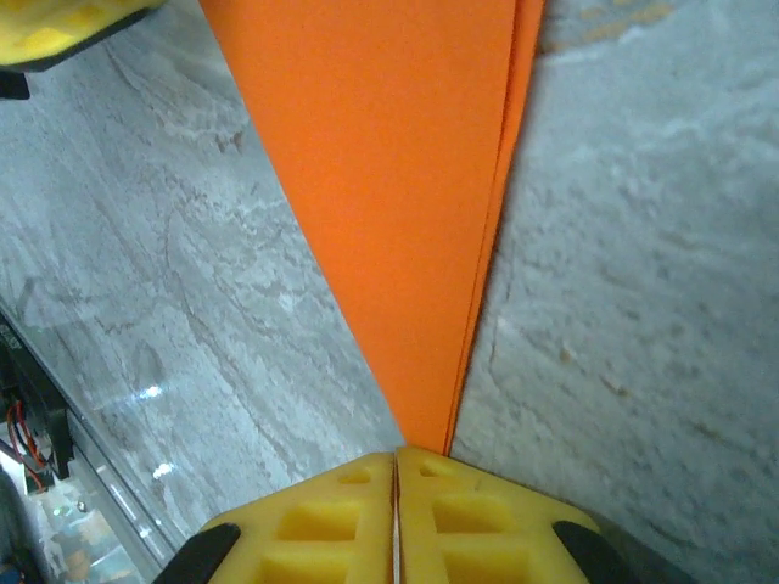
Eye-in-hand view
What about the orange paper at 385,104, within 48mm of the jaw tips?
no
